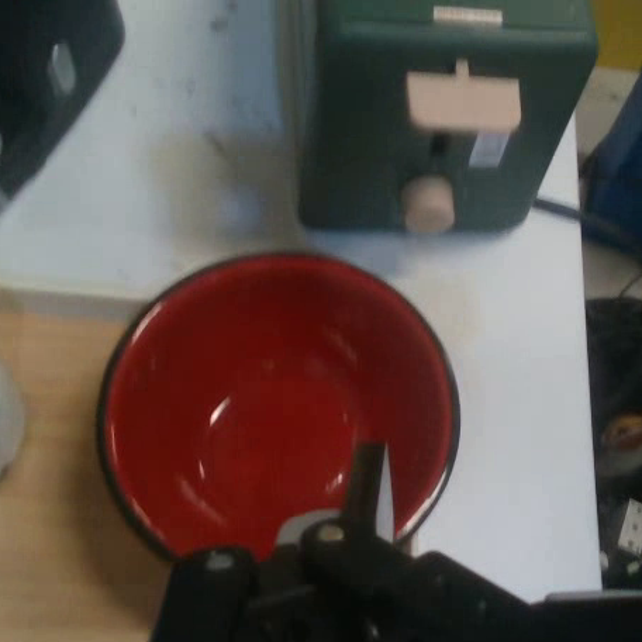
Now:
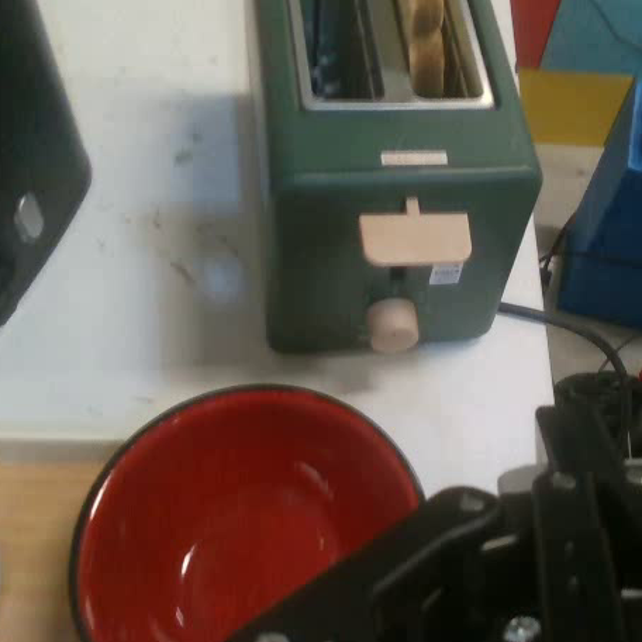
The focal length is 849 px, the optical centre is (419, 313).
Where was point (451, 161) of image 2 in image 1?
[506, 21]
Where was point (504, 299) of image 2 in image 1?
[541, 193]
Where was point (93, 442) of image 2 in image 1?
[123, 300]
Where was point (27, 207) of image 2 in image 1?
[60, 58]
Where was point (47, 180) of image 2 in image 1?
[81, 33]
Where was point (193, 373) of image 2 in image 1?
[222, 242]
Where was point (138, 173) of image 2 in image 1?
[172, 39]
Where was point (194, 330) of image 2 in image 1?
[225, 200]
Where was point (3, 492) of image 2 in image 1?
[29, 343]
